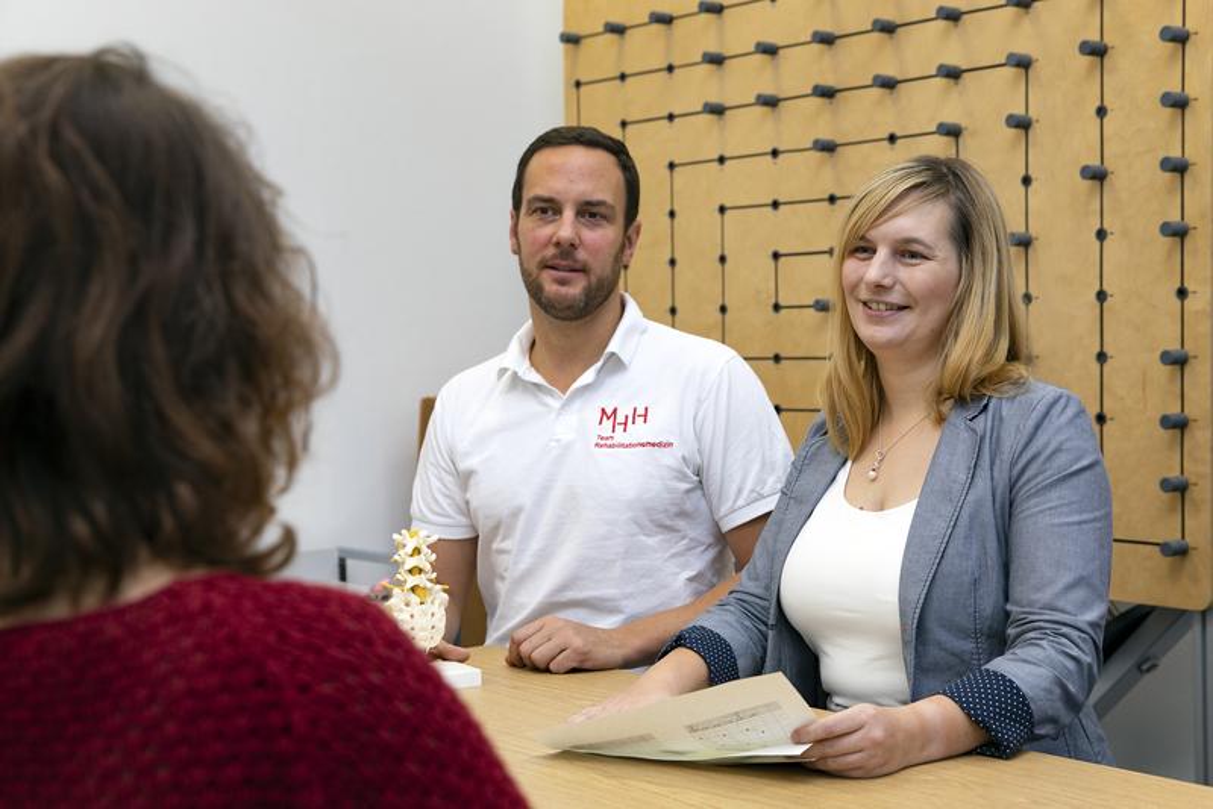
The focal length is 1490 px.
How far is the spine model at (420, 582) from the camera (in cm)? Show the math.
Edges: (426, 532), (414, 643)
Physical size ≈ 15.4 cm
Size in the image = √((426 - 414)² + (643 - 532)²) = 112 px
Distance = focal length × physical size / size in the image = 1490 × 15.4 / 112 = 204.9 cm
